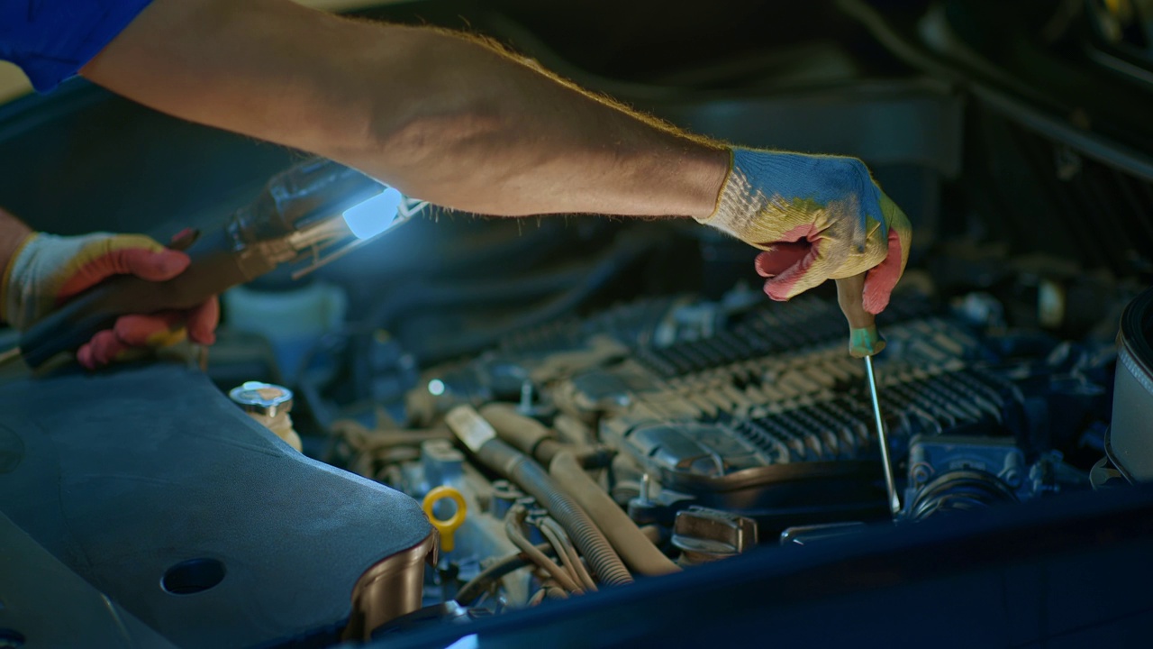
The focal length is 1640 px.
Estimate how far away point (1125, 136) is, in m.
1.286
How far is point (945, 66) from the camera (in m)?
1.454
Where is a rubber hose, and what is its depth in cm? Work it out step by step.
Pixel: (558, 509)
Edge pixels: (490, 440), (630, 582)
Apparent span = √((630 − 490)² + (582 − 440)²) = 199 px
Actual span ≈ 13.3 cm
Distance = focal length × actual span / apparent span = 1640 × 13.3 / 199 = 109.6 cm
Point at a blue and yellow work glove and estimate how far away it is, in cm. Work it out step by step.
Pixel: (813, 222)
Edge pixels: (725, 183), (905, 261)
Apparent span = √((905 − 725)² + (261 − 183)²) = 196 px
Actual span ≈ 12.0 cm
Distance = focal length × actual span / apparent span = 1640 × 12.0 / 196 = 100.4 cm
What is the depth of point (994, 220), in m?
1.450
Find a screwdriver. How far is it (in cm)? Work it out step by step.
Pixel: (857, 343)
Edge pixels: (808, 243), (898, 512)
Apparent span = √((898 − 808)² + (512 − 243)²) = 284 px
Actual span ≈ 18.6 cm
Distance = focal length × actual span / apparent span = 1640 × 18.6 / 284 = 107.4 cm
